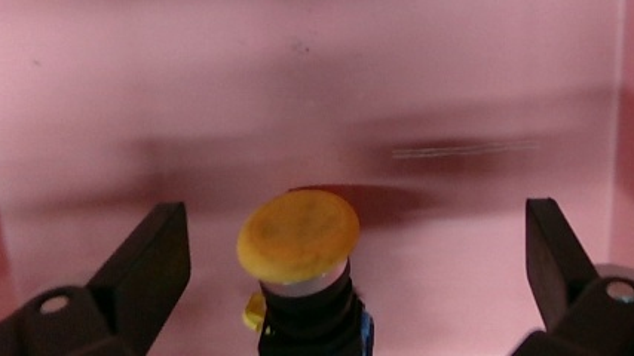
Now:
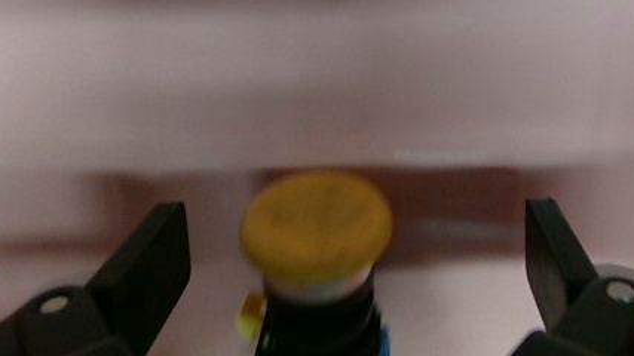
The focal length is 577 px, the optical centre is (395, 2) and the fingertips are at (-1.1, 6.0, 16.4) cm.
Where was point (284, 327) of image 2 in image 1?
[280, 319]
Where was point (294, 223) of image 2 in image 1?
[279, 235]
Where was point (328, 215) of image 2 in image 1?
[306, 228]
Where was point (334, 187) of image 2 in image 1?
[311, 203]
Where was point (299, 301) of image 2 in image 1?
[288, 296]
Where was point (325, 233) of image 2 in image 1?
[304, 243]
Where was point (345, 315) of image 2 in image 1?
[329, 302]
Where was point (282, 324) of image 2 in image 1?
[278, 316]
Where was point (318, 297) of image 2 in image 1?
[303, 291]
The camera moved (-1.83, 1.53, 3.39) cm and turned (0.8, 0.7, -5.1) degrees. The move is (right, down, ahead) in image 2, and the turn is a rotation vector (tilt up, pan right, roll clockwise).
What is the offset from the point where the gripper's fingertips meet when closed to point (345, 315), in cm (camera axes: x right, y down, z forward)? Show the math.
Same point in image 1: (329, 302)
Lens distortion: small
With the camera's turn undone = (329, 302) rotated by (-0.8, -0.7, 5.1) degrees = (294, 305)
Parallax in x = 294 - 345 = -51 px
Pixels from centre = 294 - 395 = -101 px
Depth = (focal length × move right - pixels from centre × move ahead) / parallax = (577 × (-1.83) - (-101) × 3.39) / (-51) = (-1055.91 - (-342.39)) / (-51) = -713.52 / (-51) = 14.0 cm
Right of the camera = (x - centre x) × depth / focal length = (345 - 395) × 14.0 / 577 = -1.2 cm
Down from the camera = (y - centre y) × depth / focal length = (315 - 2) × 14.0 / 577 = 7.6 cm
From the fingertips = (right, down, depth) - fingertips = (-1.2, 7.6, 14.0) - (-1.1, 6.0, 16.4) = (-0.1, 1.6, -2.4) cm
Would closing now pinch that exact spot? maybe
